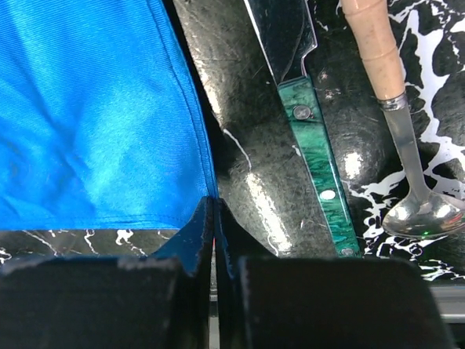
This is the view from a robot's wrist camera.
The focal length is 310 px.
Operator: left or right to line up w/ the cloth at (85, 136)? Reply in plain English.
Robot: To grasp the cloth, the jaws have to slide left.
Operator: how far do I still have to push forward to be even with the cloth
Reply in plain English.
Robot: Only counting the approach direction, the cloth is forward of the fingertip plane by 2.8 cm.
